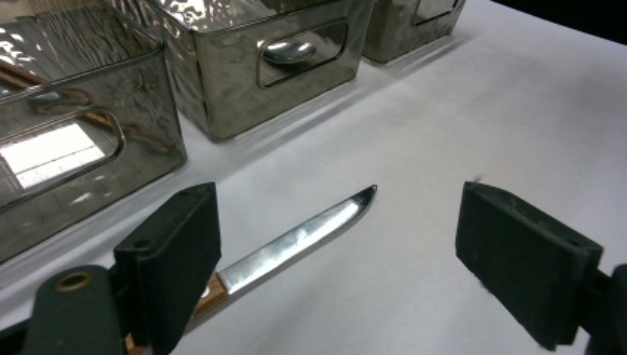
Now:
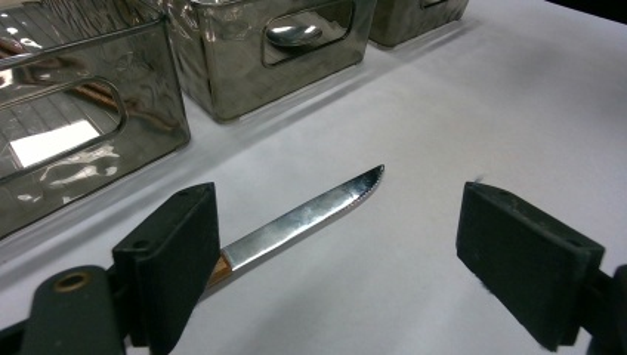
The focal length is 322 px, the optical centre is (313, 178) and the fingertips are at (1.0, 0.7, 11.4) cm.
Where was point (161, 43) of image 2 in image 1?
[160, 71]
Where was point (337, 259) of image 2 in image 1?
[331, 281]
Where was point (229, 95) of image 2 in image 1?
[225, 115]
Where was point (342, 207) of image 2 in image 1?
[336, 228]
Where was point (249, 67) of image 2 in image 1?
[244, 88]
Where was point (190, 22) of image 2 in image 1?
[186, 46]
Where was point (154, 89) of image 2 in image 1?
[152, 112]
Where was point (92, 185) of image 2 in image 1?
[90, 208]
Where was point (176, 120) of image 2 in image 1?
[173, 141]
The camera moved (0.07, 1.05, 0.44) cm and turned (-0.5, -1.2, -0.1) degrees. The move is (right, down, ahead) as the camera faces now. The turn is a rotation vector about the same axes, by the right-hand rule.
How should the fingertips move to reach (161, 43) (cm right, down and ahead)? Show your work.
Same point in image 1: (160, 71)
Lens distortion: small
Without the rotation = (160, 71) rotated by (0.5, 1.2, 0.1) degrees = (168, 69)
Parallax in y = 69 - 43 = 26 px
Pixels from centre = 69 - 178 = -109 px
Depth = (focal length * move down - pixels from centre * move ahead) / parallax = (322 * 1.05 - (-109) * 0.44) / 26 = (338.1 - (-47.96)) / 26 = 386.06 / 26 = 14.8 cm
Right of the camera = (x - centre x) * depth / focal length = (161 - 313) * 14.8 / 322 = -7.0 cm
Down from the camera = (y - centre y) * depth / focal length = (43 - 178) * 14.8 / 322 = -6.2 cm
From the fingertips = (right, down, depth) - fingertips = (-7.0, -6.2, 14.8) - (1.0, 0.7, 11.4) = (-8.0, -6.9, 3.4) cm
If I closed now, would that point be between the fingertips? no
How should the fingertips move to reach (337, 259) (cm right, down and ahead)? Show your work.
Same point in image 1: (331, 281)
Lens distortion: small
Without the rotation = (331, 281) rotated by (0.5, 1.2, 0.1) degrees = (338, 278)
Parallax in y = 278 - 259 = 19 px
Pixels from centre = 278 - 178 = 100 px
Depth = (focal length * move down - pixels from centre * move ahead) / parallax = (322 * 1.05 - 100 * 0.44) / 19 = (338.1 - 44) / 19 = 294.1 / 19 = 15.5 cm
Right of the camera = (x - centre x) * depth / focal length = (337 - 313) * 15.5 / 322 = 1.2 cm
Down from the camera = (y - centre y) * depth / focal length = (259 - 178) * 15.5 / 322 = 3.9 cm
From the fingertips = (right, down, depth) - fingertips = (1.2, 3.9, 15.5) - (1.0, 0.7, 11.4) = (0.2, 3.2, 4.1) cm
If I closed now, would that point be between the fingertips? no
